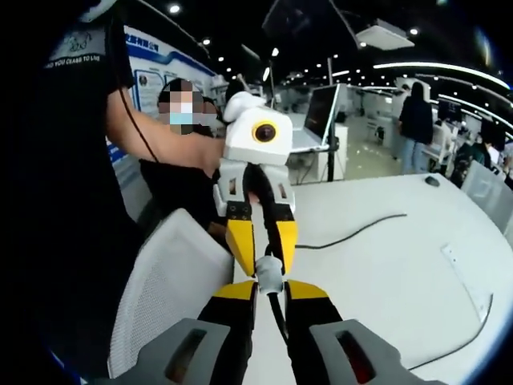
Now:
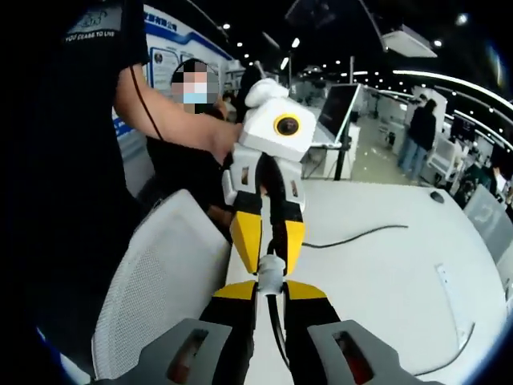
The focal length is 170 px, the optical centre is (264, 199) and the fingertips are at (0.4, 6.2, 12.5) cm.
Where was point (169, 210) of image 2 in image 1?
[169, 229]
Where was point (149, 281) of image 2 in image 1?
[158, 298]
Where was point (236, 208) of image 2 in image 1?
[228, 218]
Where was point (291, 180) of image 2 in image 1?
[278, 184]
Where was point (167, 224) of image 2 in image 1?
[169, 244]
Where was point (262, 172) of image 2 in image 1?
[250, 181]
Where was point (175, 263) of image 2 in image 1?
[181, 279]
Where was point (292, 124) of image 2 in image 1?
[269, 130]
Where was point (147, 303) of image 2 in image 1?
[159, 320]
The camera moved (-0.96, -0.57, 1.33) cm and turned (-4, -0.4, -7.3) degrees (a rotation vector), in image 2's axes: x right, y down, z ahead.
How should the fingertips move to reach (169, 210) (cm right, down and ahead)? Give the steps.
Match in image 1: (169, 229)
Lens distortion: too large to triangulate
Depth ≈ 28.8 cm
Right of the camera ≈ -18.1 cm
Down from the camera ≈ 2.1 cm
From the fingertips = (right, down, depth) - fingertips = (-18.1, 2.1, 28.8) - (0.4, 6.2, 12.5) = (-18.5, -4.1, 16.3) cm
Would closing now pinch that exact spot? no
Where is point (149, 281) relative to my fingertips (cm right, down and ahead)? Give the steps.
Match in image 1: (158, 298)
Lens distortion: too large to triangulate
Depth ≈ 21.1 cm
Right of the camera ≈ -19.2 cm
Down from the camera ≈ 13.6 cm
From the fingertips = (right, down, depth) - fingertips = (-19.2, 13.6, 21.1) - (0.4, 6.2, 12.5) = (-19.6, 7.4, 8.6) cm
Would closing now pinch that exact spot? no
